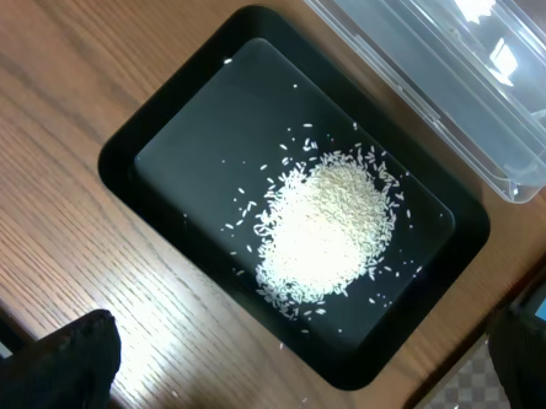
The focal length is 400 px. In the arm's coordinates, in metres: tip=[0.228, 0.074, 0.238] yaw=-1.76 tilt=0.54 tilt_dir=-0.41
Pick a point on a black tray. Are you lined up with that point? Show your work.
Black tray: at (258, 85)
Going straight down, the gripper lands at: (262, 247)
Gap right in the picture ≈ -0.006 m
Gap up in the picture ≈ 0.140 m
Picture right, in the arm's axes = (cos(yaw), sin(yaw)) = (cos(-1.76), sin(-1.76)) = (-0.188, -0.982)
Picture up, in the arm's axes = (-sin(yaw), cos(yaw)) = (0.982, -0.188)
Move = gap right × picture right + gap up × picture up = -0.006 × (-0.188, -0.982) + 0.140 × (0.982, -0.188) = (0.139, -0.020) m
Goal = tip + move = (0.228, 0.074) + (0.139, -0.020) = (0.367, 0.054) m
Length of the move = √(0.139² + (-0.020)²) = 0.140 m
Lined up (within 0.02 m)? 0.140 ≥ 0.02, so no
